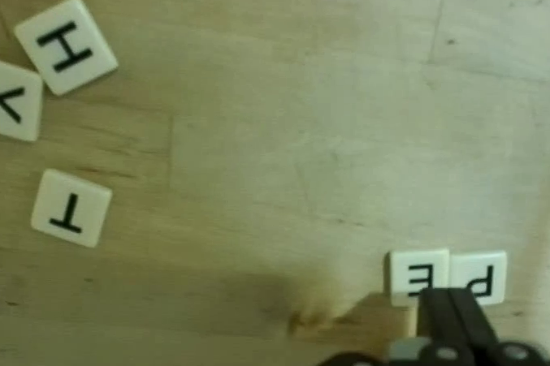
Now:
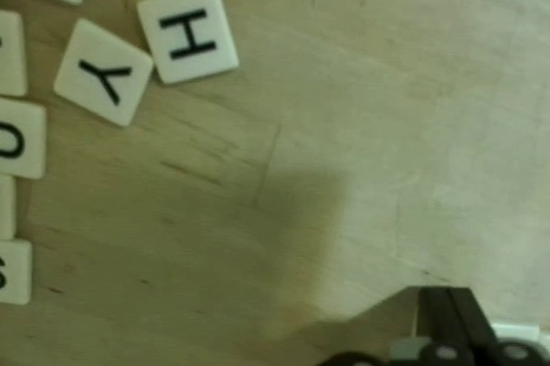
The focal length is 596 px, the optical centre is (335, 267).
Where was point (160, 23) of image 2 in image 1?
[38, 42]
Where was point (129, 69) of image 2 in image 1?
[22, 89]
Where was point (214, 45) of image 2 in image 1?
[90, 51]
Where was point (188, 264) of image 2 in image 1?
[123, 256]
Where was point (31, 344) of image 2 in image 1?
[3, 357]
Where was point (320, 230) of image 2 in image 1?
[233, 201]
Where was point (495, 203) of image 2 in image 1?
[385, 143]
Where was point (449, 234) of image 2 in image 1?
[351, 181]
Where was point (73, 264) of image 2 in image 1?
[21, 276]
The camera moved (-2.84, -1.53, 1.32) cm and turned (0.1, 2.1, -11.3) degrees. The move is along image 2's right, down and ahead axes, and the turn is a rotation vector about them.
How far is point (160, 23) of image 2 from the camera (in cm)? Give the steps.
Same point in image 1: (38, 42)
Lens distortion: small
Without the rotation = (38, 42) rotated by (-0.1, -2.1, 11.3) degrees = (62, -18)
Disparity in x = 62 - 160 = -98 px
Pixels from centre = 62 - 335 = -273 px
Depth = (focal length * move right - pixels from centre * move ahead) / disparity = (596 * (-2.84) - (-273) * 1.32) / (-98) = (-1692.64 - (-360.36)) / (-98) = -1332.28 / (-98) = 13.6 cm
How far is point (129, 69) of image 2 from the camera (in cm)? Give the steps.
Same point in image 1: (22, 89)
Lens distortion: small
Without the rotation = (22, 89) rotated by (-0.1, -2.1, 11.3) degrees = (36, 26)
Disparity in x = 36 - 129 = -93 px
Pixels from centre = 36 - 335 = -299 px
Depth = (focal length * move right - pixels from centre * move ahead) / disparity = (596 * (-2.84) - (-299) * 1.32) / (-93) = (-1692.64 - (-394.68)) / (-93) = -1297.96 / (-93) = 14.0 cm
